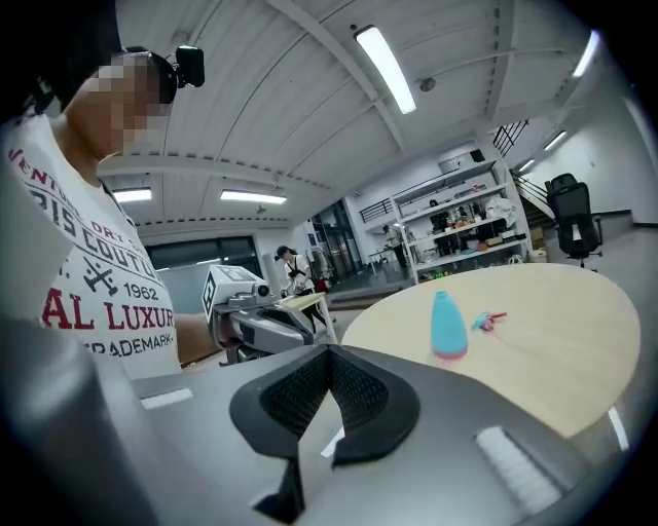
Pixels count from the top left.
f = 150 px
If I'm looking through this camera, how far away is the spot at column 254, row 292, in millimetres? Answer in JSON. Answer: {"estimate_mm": 216}
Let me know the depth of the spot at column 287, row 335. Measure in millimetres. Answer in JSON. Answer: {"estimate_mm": 142}
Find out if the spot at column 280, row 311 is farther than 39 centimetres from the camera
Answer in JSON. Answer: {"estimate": false}
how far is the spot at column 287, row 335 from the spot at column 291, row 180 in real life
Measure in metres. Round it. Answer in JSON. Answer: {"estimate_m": 3.10}
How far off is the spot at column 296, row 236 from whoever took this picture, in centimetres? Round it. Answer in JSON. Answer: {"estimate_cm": 492}
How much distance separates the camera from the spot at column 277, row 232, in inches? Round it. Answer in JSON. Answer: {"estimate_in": 174}
